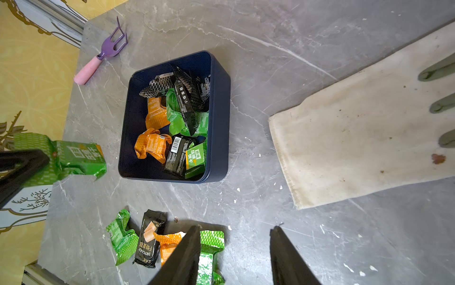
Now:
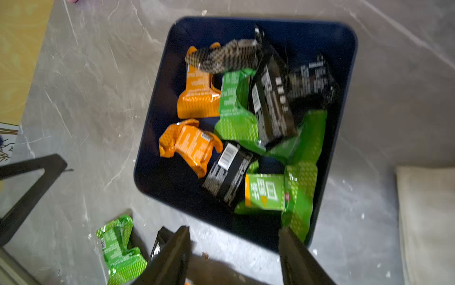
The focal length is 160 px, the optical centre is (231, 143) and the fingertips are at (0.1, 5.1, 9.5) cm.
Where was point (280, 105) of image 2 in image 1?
[183, 101]
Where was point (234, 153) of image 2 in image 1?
[179, 141]
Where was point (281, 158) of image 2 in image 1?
[204, 134]
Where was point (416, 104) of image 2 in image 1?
[273, 77]
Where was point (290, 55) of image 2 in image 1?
[200, 74]
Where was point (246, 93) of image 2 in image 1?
[176, 102]
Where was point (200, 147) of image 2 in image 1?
[159, 144]
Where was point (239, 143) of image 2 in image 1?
[182, 134]
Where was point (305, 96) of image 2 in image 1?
[209, 93]
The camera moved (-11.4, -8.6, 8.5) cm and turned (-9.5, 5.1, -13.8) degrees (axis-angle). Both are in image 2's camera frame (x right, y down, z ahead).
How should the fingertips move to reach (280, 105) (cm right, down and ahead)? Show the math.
In image 1: (183, 101)
Lens distortion: small
Without the rotation = (183, 101) rotated by (9.5, -5.1, 13.8) degrees = (179, 56)
Shift in x = 179 − 280 = -101 px
Pixels from centre = 179 − 231 = -52 px
Depth = (focal length × move right − pixels from centre × move ahead) ÷ shift = (160 × (-11.4) − (-52) × 8.5) ÷ (-101) = (-1824 − (-442)) ÷ (-101) = -1382 ÷ (-101) = 13.7 cm
Right of the camera ≈ 4.2 cm
Down from the camera ≈ -3.0 cm
Offset = (right, down, depth) − fingertips = (4.2, -3.0, 13.7) − (0.1, 5.1, 9.5) = (4.1, -8.1, 4.2) cm
Between the fingers? no
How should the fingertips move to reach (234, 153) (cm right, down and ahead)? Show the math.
In image 1: (179, 141)
Lens distortion: small
Without the rotation = (179, 141) rotated by (9.5, -5.1, 13.8) degrees = (167, 99)
Shift in x = 167 − 234 = -67 px
Pixels from centre = 167 − 231 = -64 px
Depth = (focal length × move right − pixels from centre × move ahead) ÷ shift = (160 × (-11.4) − (-64) × 8.5) ÷ (-67) = (-1824 − (-544)) ÷ (-67) = -1280 ÷ (-67) = 19.1 cm
Right of the camera = (x − centre x) × depth ÷ focal length = (234 − 231) × 19.1 ÷ 160 = 0.4 cm
Down from the camera = (y − centre y) × depth ÷ focal length = (153 − 143) × 19.1 ÷ 160 = 1.2 cm
Offset = (right, down, depth) − fingertips = (0.4, 1.2, 19.1) − (0.1, 5.1, 9.5) = (0.3, -3.9, 9.6) cm
Between the fingers? no
